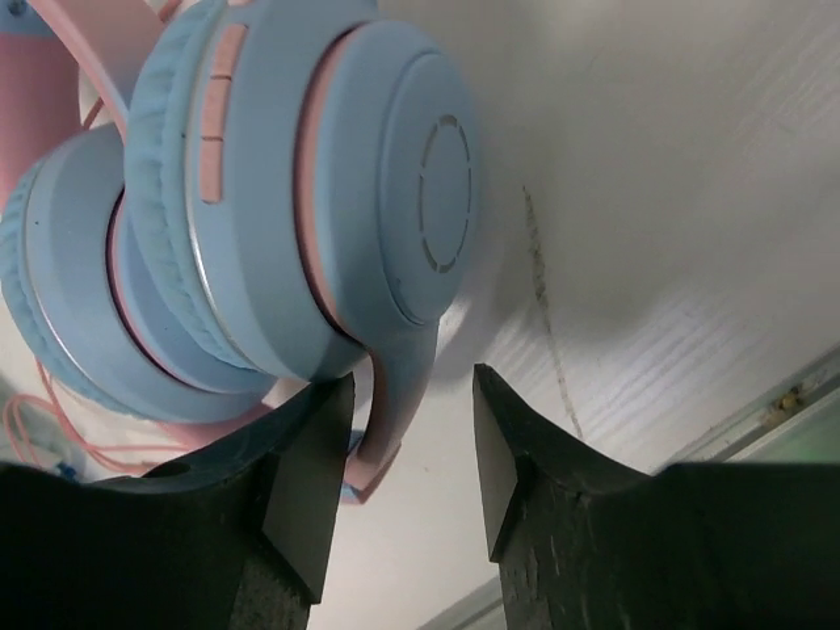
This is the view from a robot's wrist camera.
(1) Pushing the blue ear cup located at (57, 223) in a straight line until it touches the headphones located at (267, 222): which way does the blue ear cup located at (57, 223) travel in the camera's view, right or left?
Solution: Right
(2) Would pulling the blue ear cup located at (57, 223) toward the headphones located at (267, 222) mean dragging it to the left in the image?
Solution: No
